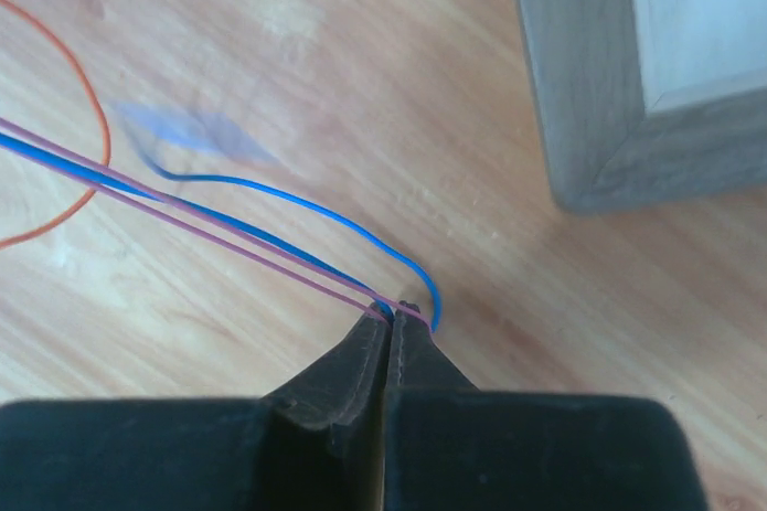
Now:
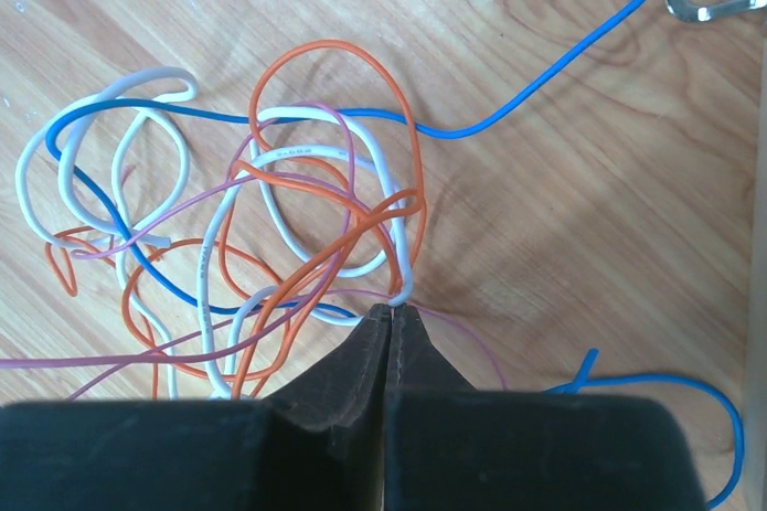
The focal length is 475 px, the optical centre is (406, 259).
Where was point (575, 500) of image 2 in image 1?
on the gripper
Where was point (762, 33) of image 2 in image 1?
out of view
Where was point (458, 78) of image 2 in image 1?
out of view
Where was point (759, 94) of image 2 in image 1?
out of view
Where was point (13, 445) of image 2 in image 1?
on the gripper
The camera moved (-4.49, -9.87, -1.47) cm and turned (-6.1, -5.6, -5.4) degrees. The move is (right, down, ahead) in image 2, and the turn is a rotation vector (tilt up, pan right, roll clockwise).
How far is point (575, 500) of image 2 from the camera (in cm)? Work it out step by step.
In image 1: it moves with the camera, so can't triangulate
Estimated depth ≈ 3.0 cm
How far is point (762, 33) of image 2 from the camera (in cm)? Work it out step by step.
In image 1: out of view, so can't triangulate
Estimated depth ≈ 9.8 cm
